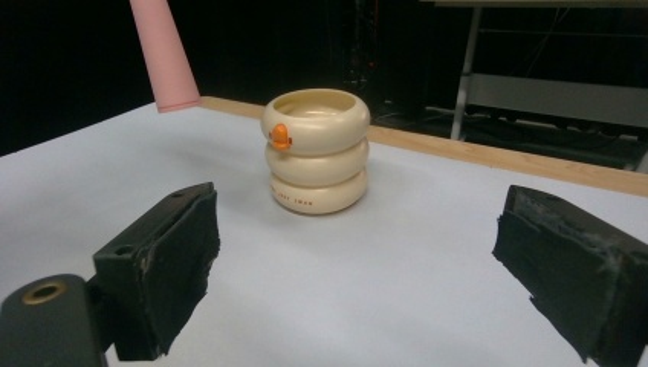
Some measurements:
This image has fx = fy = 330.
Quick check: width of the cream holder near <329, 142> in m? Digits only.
0.094

